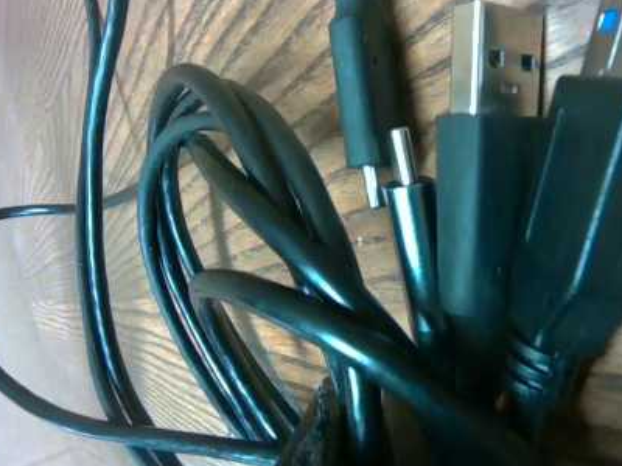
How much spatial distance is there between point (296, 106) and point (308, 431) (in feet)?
0.218

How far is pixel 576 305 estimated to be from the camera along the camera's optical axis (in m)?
0.052

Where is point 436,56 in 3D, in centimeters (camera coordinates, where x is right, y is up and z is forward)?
(1.9, 2.7, 7.5)

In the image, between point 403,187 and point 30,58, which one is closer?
point 403,187

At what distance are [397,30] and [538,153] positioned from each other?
0.121 feet

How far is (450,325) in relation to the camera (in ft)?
0.229

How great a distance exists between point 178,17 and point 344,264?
0.109 m

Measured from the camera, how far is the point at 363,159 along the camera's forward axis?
0.267 ft

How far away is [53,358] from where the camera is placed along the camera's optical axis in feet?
2.240

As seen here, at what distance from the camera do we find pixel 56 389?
0.735 metres

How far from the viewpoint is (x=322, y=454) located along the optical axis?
0.217ft

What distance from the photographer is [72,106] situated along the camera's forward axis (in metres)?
0.278

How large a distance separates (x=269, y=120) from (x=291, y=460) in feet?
0.164

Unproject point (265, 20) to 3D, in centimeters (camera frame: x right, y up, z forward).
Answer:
(-1.0, 4.7, 11.1)

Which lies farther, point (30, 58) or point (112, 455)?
point (112, 455)

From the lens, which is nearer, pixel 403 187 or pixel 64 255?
pixel 403 187

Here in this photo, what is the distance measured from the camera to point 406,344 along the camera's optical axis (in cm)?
7.0

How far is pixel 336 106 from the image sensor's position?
9.8 cm

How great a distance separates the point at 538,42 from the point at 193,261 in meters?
0.117

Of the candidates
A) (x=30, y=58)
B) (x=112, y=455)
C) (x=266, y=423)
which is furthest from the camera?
(x=112, y=455)

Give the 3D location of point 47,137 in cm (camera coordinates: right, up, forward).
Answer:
(-17.4, 6.4, 35.8)

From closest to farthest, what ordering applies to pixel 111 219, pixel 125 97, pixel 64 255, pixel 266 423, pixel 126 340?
pixel 266 423, pixel 125 97, pixel 111 219, pixel 126 340, pixel 64 255
